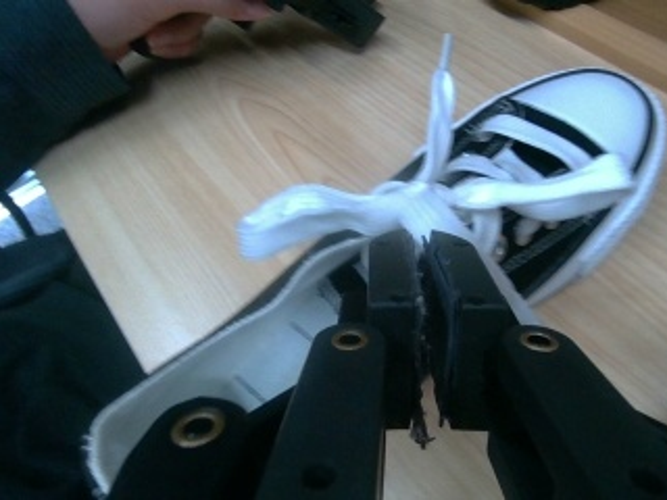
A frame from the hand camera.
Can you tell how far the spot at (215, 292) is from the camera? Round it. approximately 23 cm
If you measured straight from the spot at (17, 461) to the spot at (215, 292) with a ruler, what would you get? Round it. approximately 11 cm
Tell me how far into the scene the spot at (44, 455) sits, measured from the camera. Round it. approximately 22 cm
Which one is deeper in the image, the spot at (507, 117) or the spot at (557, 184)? the spot at (507, 117)
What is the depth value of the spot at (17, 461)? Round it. approximately 22 cm
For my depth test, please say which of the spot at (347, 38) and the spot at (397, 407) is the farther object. the spot at (347, 38)
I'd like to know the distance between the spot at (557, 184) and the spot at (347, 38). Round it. approximately 19 cm
